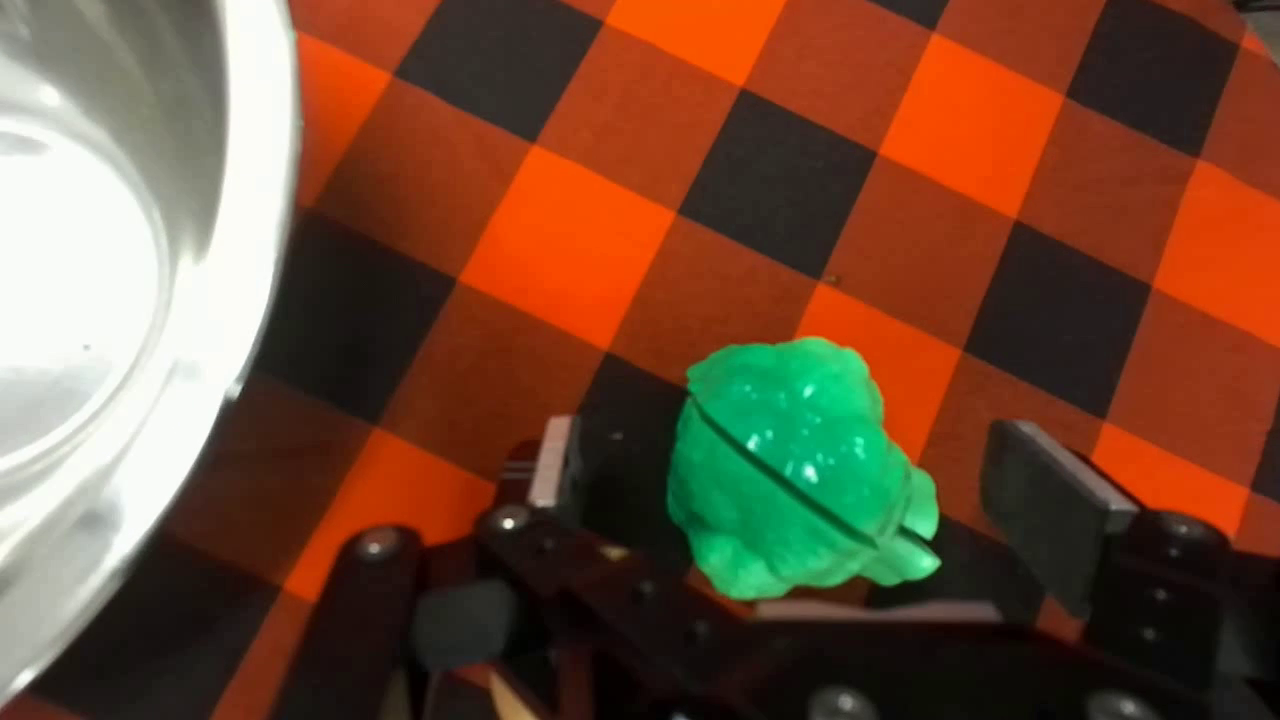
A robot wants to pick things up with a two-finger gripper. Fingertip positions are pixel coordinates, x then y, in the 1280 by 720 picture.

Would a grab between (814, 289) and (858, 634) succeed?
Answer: Yes

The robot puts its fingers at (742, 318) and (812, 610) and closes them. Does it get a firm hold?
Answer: Yes

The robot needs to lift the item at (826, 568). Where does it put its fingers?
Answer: [[737, 299], [796, 640]]

